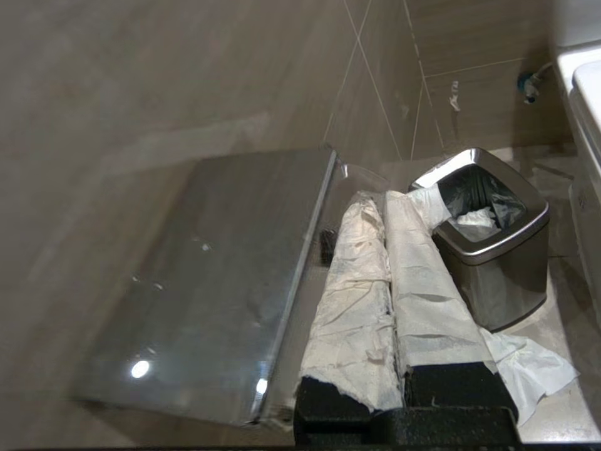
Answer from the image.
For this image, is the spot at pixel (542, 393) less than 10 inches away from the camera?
no
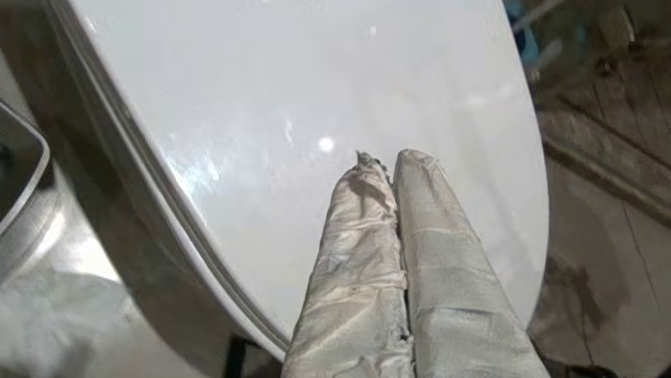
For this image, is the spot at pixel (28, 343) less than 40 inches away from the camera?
yes
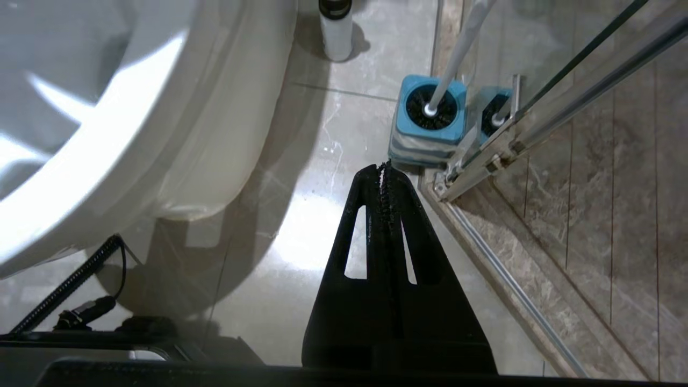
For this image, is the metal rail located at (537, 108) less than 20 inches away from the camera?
yes
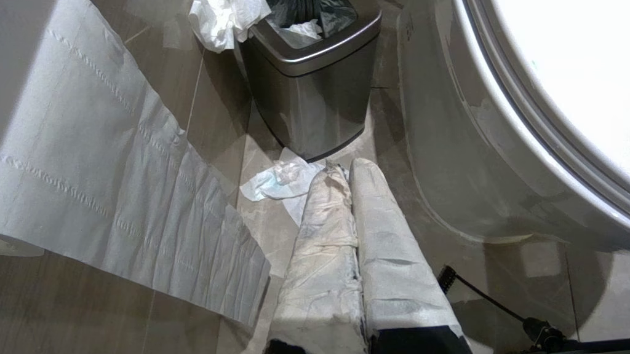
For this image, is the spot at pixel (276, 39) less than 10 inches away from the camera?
no
